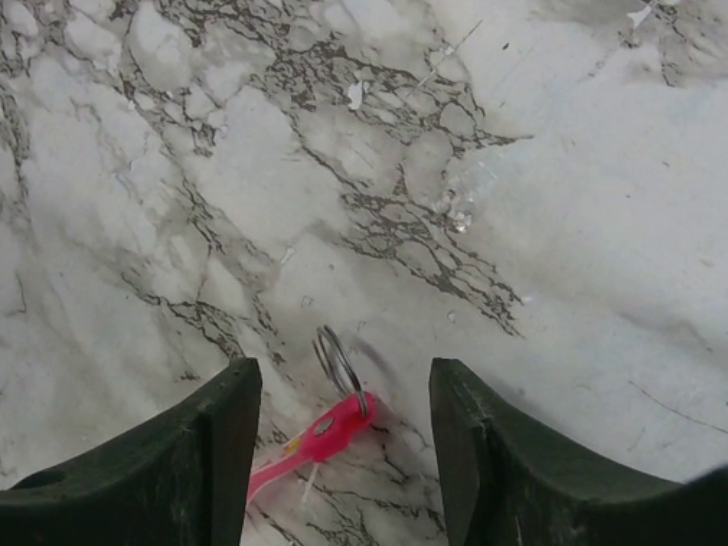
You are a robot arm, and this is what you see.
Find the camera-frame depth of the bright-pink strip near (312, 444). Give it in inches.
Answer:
6.8 in
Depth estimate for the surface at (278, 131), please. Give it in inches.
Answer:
7.8 in
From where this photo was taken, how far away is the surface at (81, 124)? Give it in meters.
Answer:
0.227 m
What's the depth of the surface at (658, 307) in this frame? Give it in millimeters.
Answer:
153 mm
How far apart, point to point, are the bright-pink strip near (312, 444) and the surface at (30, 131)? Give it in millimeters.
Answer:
177 mm
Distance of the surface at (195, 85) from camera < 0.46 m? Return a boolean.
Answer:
True
